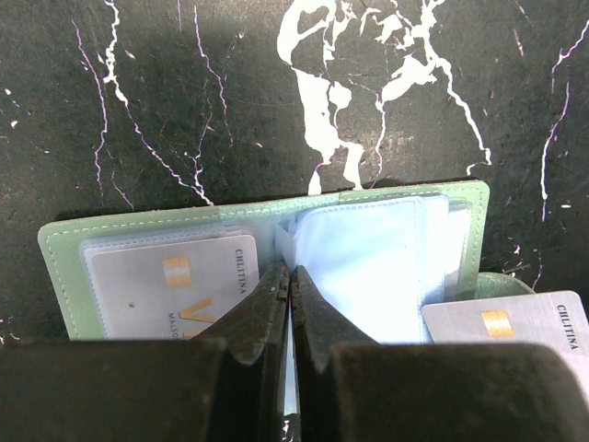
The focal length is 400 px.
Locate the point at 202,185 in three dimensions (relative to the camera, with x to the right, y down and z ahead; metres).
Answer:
(-0.031, -0.012, 0.136)

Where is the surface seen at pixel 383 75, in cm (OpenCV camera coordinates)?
(2.9, -4.7, 13.0)

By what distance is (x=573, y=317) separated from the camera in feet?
0.453

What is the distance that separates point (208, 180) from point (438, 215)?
0.084 meters

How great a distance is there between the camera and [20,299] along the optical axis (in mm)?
142

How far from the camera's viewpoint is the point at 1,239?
0.132m

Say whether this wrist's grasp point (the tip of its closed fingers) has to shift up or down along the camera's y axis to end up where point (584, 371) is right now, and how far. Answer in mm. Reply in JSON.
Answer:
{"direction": "down", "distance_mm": 32}

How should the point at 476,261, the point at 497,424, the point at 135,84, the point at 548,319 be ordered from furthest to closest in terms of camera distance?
the point at 476,261, the point at 548,319, the point at 135,84, the point at 497,424

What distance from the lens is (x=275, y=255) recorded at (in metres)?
0.147

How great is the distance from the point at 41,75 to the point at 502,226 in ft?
0.560

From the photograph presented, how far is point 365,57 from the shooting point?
0.127 meters

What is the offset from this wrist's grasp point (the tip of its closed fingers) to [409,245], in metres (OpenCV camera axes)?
(0.046, -0.010, 0.001)

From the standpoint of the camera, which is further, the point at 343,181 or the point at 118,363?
the point at 343,181

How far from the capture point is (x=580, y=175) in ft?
0.516

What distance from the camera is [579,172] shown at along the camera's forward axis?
0.514 feet

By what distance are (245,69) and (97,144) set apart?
52 millimetres

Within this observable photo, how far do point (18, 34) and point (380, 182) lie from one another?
0.120 meters

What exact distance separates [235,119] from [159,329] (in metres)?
0.082

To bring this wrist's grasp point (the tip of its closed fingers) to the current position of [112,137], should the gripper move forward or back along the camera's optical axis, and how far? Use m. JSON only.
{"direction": "back", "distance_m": 0.024}

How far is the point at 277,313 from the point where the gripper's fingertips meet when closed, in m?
0.049

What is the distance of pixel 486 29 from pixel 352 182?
0.216 feet

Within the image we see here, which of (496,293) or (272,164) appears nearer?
(272,164)

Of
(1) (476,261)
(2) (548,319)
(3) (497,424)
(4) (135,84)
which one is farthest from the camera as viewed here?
(1) (476,261)

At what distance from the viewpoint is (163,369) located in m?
0.032

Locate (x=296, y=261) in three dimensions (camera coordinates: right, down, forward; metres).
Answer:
(0.001, 0.015, 0.146)

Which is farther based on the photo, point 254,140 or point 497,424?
point 254,140

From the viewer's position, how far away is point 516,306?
14.6 centimetres
